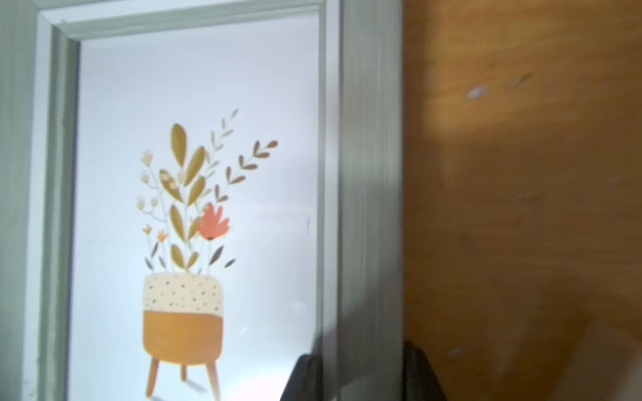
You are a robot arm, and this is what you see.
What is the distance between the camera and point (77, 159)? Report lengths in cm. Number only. 12.2
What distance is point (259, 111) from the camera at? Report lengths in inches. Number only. 4.1
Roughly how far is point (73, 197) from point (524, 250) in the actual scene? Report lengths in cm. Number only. 15.0
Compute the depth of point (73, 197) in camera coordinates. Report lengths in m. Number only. 0.122
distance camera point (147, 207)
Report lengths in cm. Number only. 11.5
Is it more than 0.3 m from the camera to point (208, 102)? no
